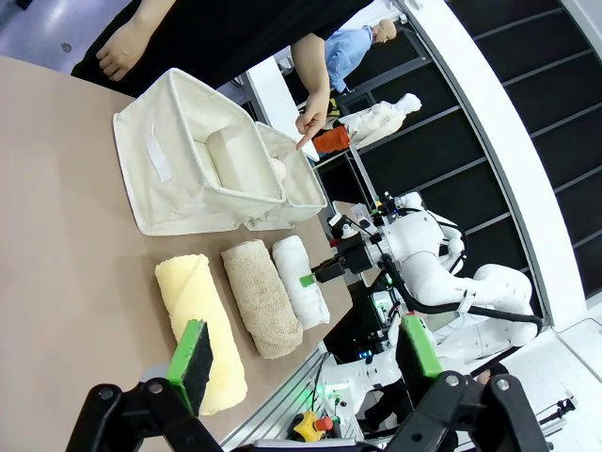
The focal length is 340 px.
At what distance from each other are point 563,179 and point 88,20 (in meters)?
4.73

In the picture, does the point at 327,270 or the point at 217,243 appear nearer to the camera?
the point at 217,243

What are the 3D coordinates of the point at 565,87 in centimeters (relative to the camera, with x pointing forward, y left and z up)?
(295.8, -321.8, 174.4)

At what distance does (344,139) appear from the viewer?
3210mm

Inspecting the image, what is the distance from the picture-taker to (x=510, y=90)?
327.6cm

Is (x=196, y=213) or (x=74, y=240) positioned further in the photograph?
(x=196, y=213)

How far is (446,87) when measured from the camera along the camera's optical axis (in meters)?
3.76

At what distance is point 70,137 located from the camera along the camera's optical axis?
15.12 inches

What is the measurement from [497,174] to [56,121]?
4323 millimetres

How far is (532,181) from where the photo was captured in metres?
3.31

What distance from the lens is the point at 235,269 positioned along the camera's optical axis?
1.895ft

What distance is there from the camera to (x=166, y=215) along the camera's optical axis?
0.45 m

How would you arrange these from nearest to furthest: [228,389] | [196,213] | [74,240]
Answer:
[74,240] < [228,389] < [196,213]

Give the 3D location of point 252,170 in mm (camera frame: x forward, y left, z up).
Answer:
(691, 98, 124)

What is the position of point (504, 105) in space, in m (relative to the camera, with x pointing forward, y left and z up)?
(3.354, -2.426, 1.485)

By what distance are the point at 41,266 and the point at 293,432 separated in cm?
74.4

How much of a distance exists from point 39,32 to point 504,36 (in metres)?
4.58

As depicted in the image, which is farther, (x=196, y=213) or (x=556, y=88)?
(x=556, y=88)

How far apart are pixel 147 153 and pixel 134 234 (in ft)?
0.38

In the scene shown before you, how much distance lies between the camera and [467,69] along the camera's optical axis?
11.387 ft

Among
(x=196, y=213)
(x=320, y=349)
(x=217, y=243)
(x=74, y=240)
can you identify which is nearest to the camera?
(x=74, y=240)

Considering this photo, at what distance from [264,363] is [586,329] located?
4195 millimetres

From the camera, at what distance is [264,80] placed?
4.708 feet
